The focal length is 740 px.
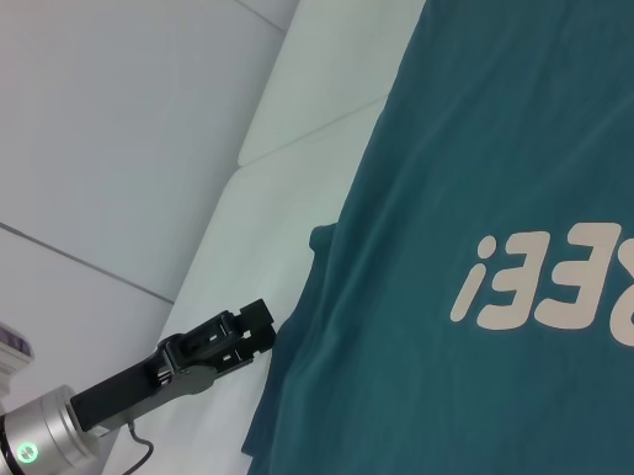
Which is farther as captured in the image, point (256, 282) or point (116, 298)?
point (116, 298)

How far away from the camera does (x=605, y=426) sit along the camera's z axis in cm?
30.1

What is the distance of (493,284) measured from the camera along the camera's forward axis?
1.301ft

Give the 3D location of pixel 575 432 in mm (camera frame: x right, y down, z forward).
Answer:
(107, 80, 311)

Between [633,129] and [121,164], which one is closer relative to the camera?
[633,129]

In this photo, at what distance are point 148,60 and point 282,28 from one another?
0.194 meters

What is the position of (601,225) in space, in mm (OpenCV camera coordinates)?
(133, -5, 351)

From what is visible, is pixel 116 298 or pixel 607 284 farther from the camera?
pixel 116 298

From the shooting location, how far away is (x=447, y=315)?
41.7 centimetres

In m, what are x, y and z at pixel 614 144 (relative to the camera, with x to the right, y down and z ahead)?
(0.145, -0.045, 0.366)

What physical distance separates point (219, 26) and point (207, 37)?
0.023 m

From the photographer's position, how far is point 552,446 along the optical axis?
318 millimetres

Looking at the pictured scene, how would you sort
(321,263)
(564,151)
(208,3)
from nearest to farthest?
(564,151)
(321,263)
(208,3)

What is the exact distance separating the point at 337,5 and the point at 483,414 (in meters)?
0.599

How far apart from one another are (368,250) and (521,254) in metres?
0.139

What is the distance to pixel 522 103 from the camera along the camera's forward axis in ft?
1.469

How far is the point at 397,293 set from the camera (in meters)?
0.467

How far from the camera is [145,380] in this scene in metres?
0.523

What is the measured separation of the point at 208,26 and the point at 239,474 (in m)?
0.584

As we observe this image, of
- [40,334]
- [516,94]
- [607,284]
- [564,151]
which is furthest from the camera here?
[40,334]

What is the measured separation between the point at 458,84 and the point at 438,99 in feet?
0.066

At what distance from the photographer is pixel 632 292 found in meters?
0.318

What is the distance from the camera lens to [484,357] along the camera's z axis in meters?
0.377
